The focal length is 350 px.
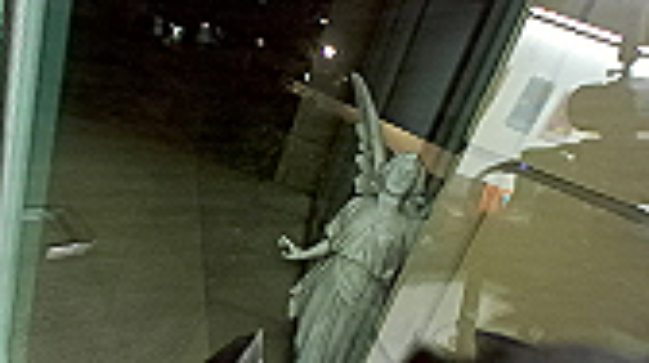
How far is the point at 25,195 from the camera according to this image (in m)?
0.698

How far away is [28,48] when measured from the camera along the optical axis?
1.728ft

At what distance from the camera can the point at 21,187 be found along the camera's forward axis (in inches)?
27.03

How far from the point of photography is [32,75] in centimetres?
55.1

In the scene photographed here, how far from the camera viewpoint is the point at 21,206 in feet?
2.372
